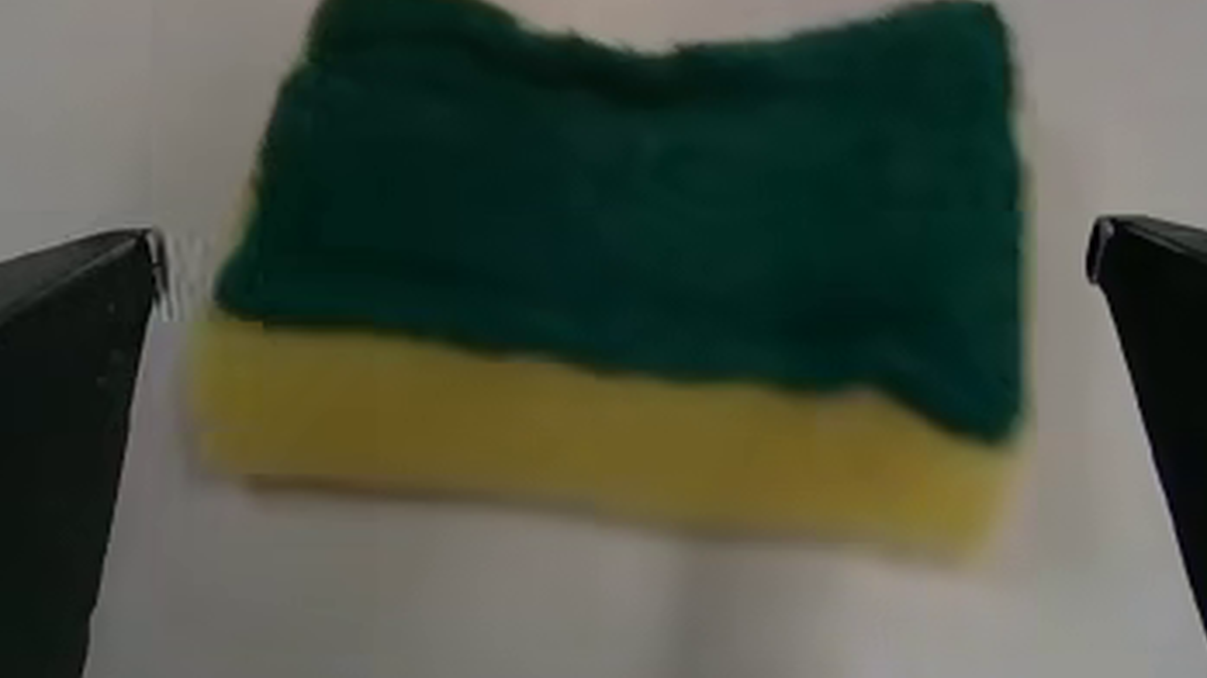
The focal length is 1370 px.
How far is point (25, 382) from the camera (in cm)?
7.7
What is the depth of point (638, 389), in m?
0.137
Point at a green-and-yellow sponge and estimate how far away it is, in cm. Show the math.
Pixel: (700, 285)
Endpoints: (250, 204), (1017, 283)
Apparent size = √((1017 − 250)² + (283 − 204)²) = 771 px
Actual size ≈ 8.0 cm
Depth = focal length × actual size / apparent size = 1370 × 8.0 / 771 = 14.2 cm
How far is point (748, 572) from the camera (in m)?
0.139
